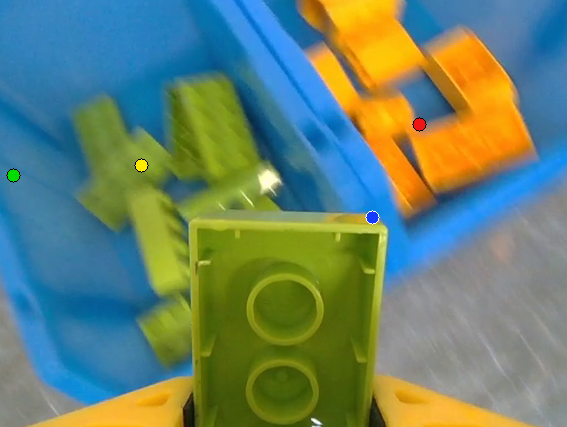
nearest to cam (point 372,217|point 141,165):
Point 372,217
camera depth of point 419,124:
11.8 inches
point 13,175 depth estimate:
8.9 inches
